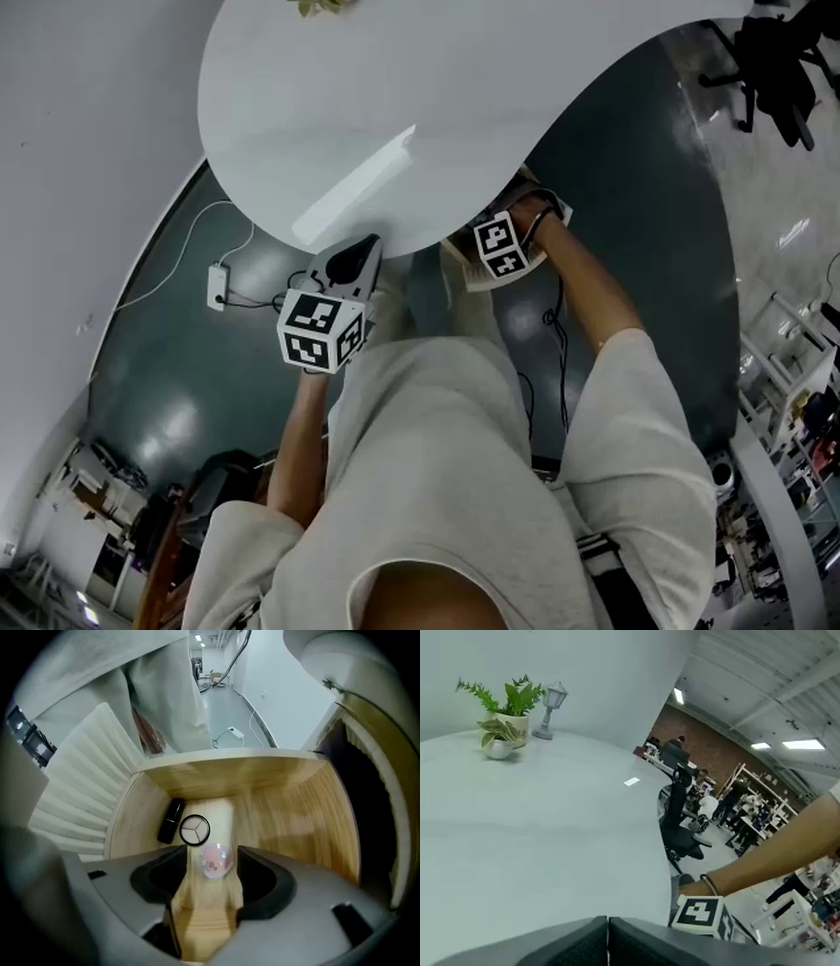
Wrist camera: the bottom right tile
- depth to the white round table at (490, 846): 14.9 centimetres
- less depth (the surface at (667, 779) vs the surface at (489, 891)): the surface at (489, 891)
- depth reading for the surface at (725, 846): 379.8 centimetres
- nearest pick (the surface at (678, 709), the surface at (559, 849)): the surface at (559, 849)
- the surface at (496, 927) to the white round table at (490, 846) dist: 8.9 centimetres
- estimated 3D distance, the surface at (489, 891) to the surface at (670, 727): 540.2 centimetres
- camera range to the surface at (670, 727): 493.4 centimetres
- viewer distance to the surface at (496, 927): 9.0 centimetres
